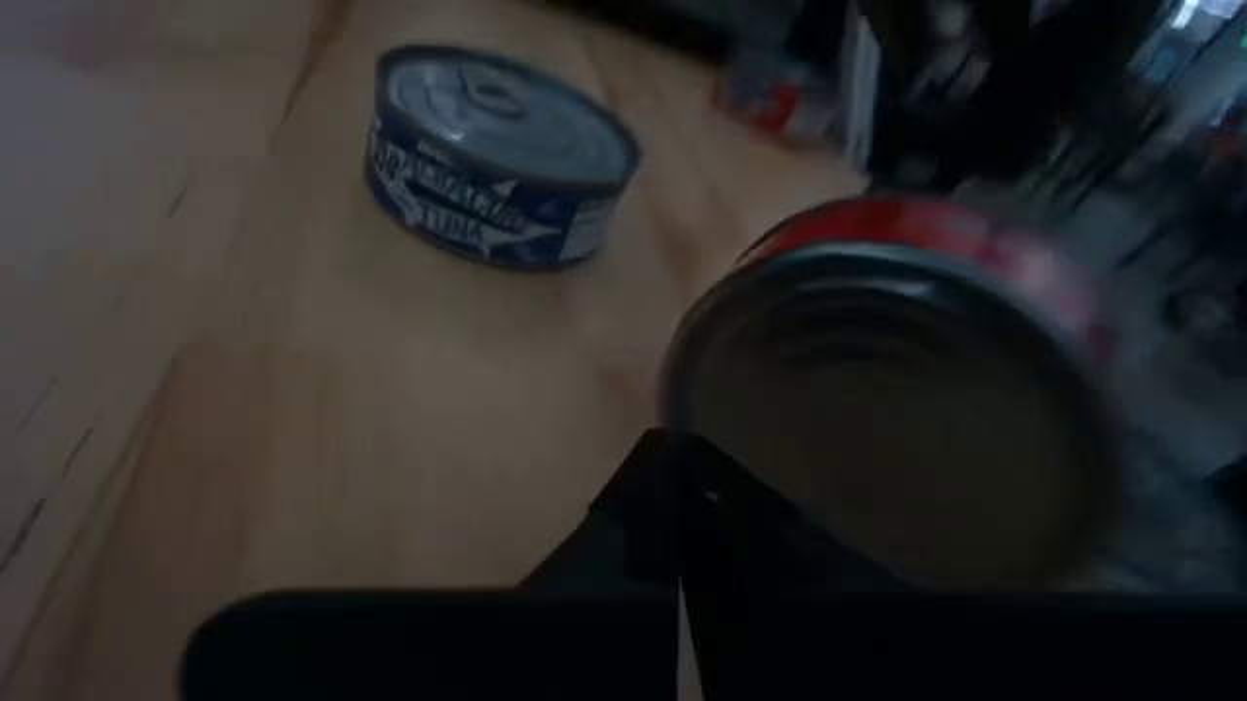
| depth of the blue albacore tuna tin | 172 millimeters |
| width across the blue albacore tuna tin | 73 millimeters |
